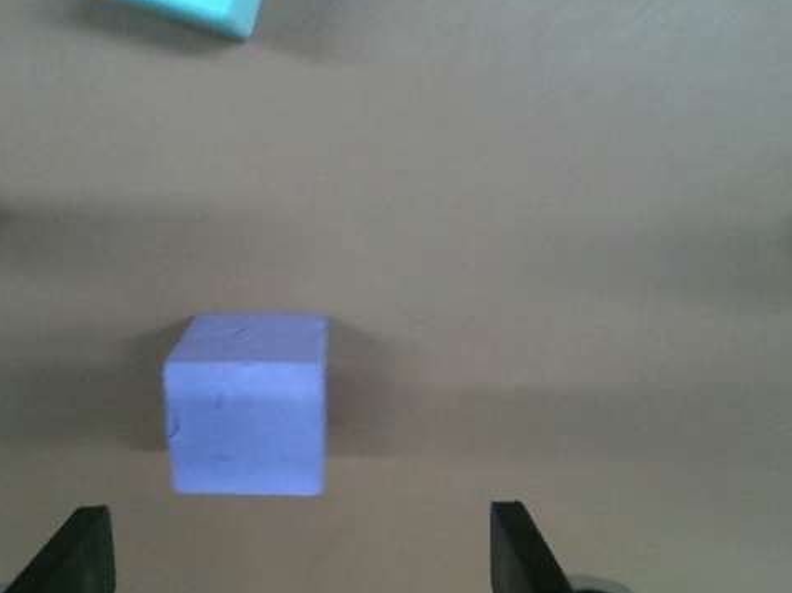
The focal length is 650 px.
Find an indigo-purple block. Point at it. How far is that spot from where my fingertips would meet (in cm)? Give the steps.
Where the fingertips would meet: pixel (303, 512), depth ~ 16.4 cm
Indigo-purple block: pixel (244, 374), depth ~ 23.4 cm
Ahead = object depth - fingertip depth = 23.4 - 16.4 = 7.0 cm
Right of the fingertips ~ -2.6 cm
Down from the fingertips ~ -2.5 cm
Distance = sqrt(ahead**2 + right**2 + down**2) = sqrt(7.0**2 + (-2.6)**2 + (-2.5)**2) = 7.9 cm
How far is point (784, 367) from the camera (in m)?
0.312
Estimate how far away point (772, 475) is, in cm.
32.9
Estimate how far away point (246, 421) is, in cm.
23.6
